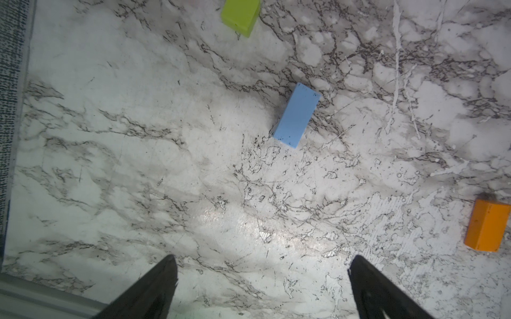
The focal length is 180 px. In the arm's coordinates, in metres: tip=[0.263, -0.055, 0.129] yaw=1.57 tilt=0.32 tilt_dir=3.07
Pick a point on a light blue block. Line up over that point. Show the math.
Light blue block: at (304, 100)
Where the gripper would land: (258, 191)
Gap right in the image ≈ 0.050 m
Gap up in the image ≈ 0.099 m
Image right, in the arm's axes = (cos(yaw), sin(yaw)) = (cos(1.57), sin(1.57)) = (0.001, 1.000)
Image up, in the arm's axes = (-sin(yaw), cos(yaw)) = (-1.000, 0.001)
Move = gap right · image right + gap up · image up = 0.050 · (0.001, 1.000) + 0.099 · (-1.000, 0.001) = (-0.099, 0.050) m
Goal = tip + move = (0.263, -0.055) + (-0.099, 0.050) = (0.164, -0.005) m
Distance to move = √((-0.099)² + 0.050²) = 0.111 m
Already lined up (within 0.02 m)? 0.111 ≥ 0.02, so no
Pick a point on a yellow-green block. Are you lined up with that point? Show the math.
Yellow-green block: at (240, 11)
Where the gripper would land: (258, 191)
Gap right in the image ≈ -0.017 m
Gap up in the image ≈ 0.179 m
Image right, in the arm's axes = (cos(yaw), sin(yaw)) = (cos(1.57), sin(1.57)) = (0.001, 1.000)
Image up, in the arm's axes = (-sin(yaw), cos(yaw)) = (-1.000, 0.001)
Move = gap right · image right + gap up · image up = -0.017 · (0.001, 1.000) + 0.179 · (-1.000, 0.001) = (-0.179, -0.017) m
Goal = tip + move = (0.263, -0.055) + (-0.179, -0.017) = (0.084, -0.072) m
Distance to move = √((-0.179)² + (-0.017)²) = 0.180 m
Lined up (within 0.02 m)? 0.180 ≥ 0.02, so no
